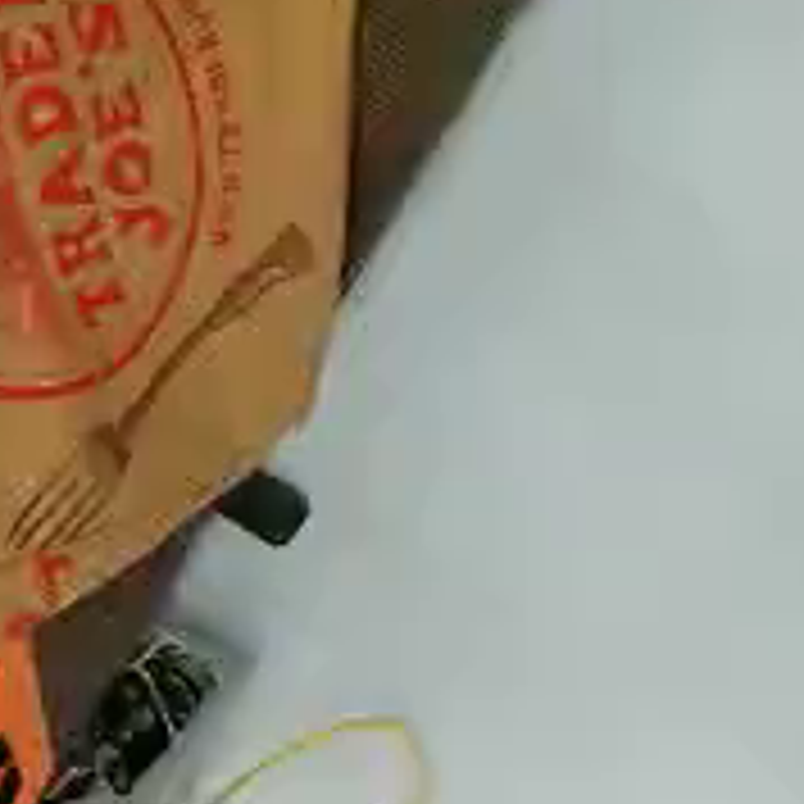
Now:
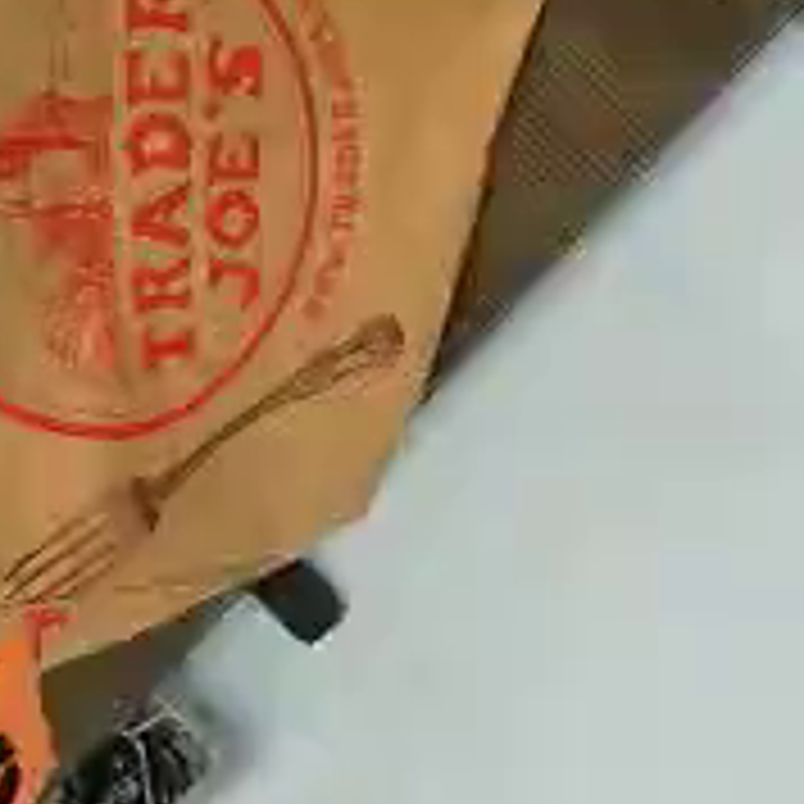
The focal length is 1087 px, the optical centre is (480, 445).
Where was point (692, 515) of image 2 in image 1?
[615, 348]
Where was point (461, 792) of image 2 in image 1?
[455, 649]
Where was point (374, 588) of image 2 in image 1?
[334, 484]
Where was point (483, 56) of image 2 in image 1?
out of view
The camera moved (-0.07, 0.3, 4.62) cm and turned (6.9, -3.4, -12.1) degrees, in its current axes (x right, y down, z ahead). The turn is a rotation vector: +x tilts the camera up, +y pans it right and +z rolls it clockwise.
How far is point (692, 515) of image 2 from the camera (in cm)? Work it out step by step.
Match in image 1: (615, 348)
Lens distortion: small
Corrected for the turn = (615, 348) rotated by (-6.9, 3.4, 12.1) degrees = (684, 515)
Shift in x = 684 − 692 = -8 px, too small to triangulate
Depth by eye ≈ 117.7 cm
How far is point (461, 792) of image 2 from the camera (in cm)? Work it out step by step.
Match in image 1: (455, 649)
Lens distortion: small
Corrected for the turn = (455, 649) rotated by (-6.9, 3.4, 12.1) degrees = (462, 784)
Shift in y = 784 − 792 = -8 px, too small to triangulate
Depth by eye ≈ 130.0 cm
